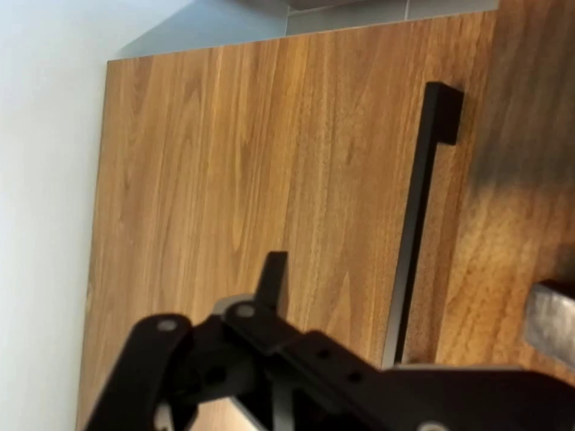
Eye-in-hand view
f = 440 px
viewer distance to the spot at pixel (45, 378) ... 679 millimeters
farther from camera (the spot at pixel (225, 318) vs the spot at pixel (352, 282)) ... the spot at pixel (352, 282)
Euclidean the spot at pixel (95, 401)–the spot at pixel (178, 308) ... 273 millimeters
depth at the spot at pixel (95, 401) ... 657 millimeters
